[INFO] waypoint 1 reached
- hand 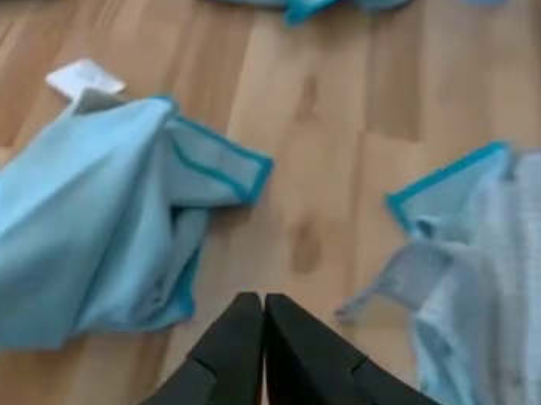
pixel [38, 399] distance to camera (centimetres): 24
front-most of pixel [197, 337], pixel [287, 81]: pixel [197, 337]
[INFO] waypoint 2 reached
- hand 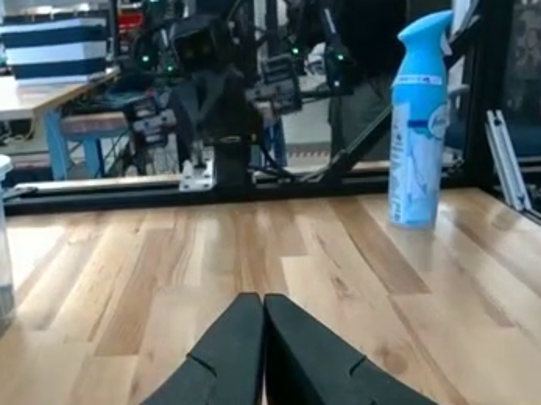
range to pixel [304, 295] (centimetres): 49
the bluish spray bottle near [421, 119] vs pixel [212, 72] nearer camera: pixel [212, 72]
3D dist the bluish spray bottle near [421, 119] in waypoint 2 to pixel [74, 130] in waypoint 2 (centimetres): 162
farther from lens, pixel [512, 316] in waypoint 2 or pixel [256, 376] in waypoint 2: pixel [512, 316] in waypoint 2
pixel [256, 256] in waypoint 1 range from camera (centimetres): 30
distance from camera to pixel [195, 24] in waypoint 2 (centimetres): 52
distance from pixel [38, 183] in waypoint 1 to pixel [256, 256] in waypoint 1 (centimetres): 13
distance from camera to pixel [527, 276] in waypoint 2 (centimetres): 51
